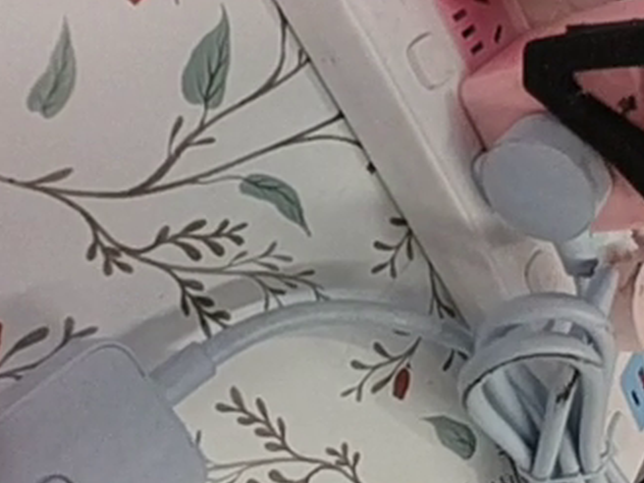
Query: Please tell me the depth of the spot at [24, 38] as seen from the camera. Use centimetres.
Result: The spot at [24, 38] sits about 15.6 centimetres away.
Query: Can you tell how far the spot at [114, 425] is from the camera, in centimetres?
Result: Maybe 13.6 centimetres.
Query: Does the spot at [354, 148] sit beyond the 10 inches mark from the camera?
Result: no
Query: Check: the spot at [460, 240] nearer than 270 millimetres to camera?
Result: yes
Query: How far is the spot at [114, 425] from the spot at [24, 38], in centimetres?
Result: ~9.8 centimetres
